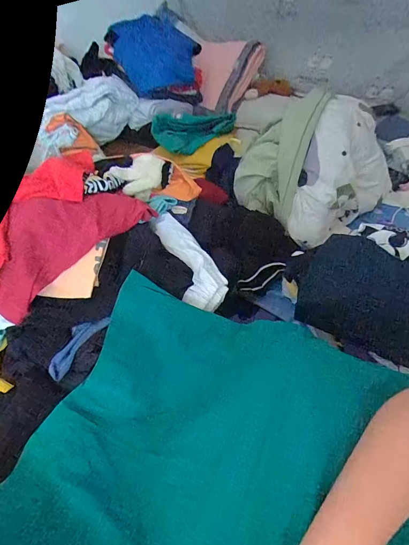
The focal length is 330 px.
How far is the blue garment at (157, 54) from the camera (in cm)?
129.6
